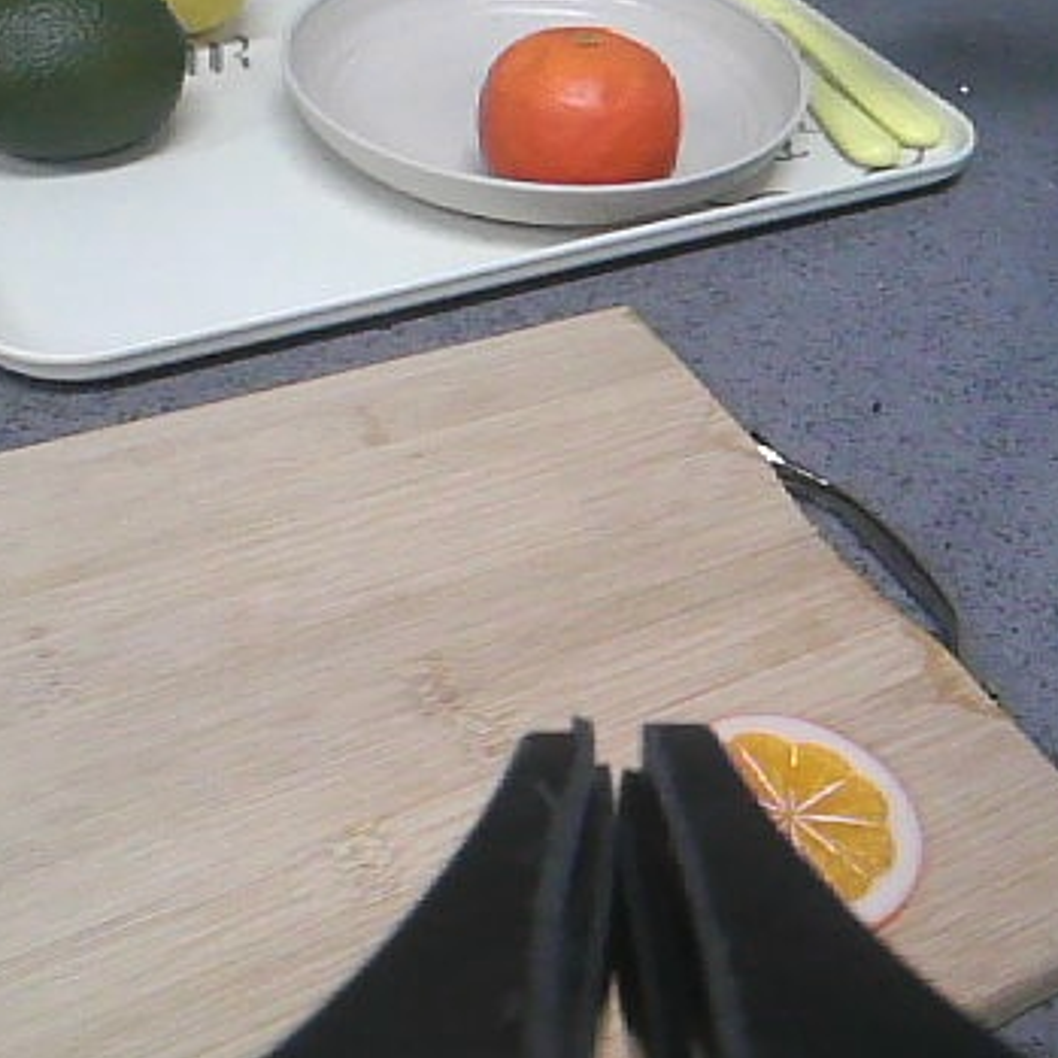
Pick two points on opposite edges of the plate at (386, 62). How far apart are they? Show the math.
Physical span ≈ 19.2 cm
Edges: (286, 62), (802, 117)
Span in the image = √((802 - 286)² + (117 - 62)²) = 519 px
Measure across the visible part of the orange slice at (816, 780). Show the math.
Physical span ≈ 5.0 cm
Edges: (758, 715), (910, 884)
Span in the image = √((910 - 758)² + (884 - 715)²) = 227 px
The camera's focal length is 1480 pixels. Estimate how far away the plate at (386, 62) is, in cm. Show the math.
Distance = focal length · physical span / span in the image = 1480 · 19.2 / 519 = 54.8 cm
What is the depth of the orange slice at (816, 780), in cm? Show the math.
Distance = focal length · physical span / span in the image = 1480 · 5.0 / 227 = 32.6 cm
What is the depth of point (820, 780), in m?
0.326
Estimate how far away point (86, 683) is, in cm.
33.4
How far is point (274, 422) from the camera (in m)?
0.408
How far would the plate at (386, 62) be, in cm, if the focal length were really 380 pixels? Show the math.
Distance = focal length · physical span / span in the image = 380 · 19.2 / 519 = 14.1 cm
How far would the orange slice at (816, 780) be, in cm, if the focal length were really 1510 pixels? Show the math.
Distance = focal length · physical span / span in the image = 1510 · 5.0 / 227 = 33.3 cm
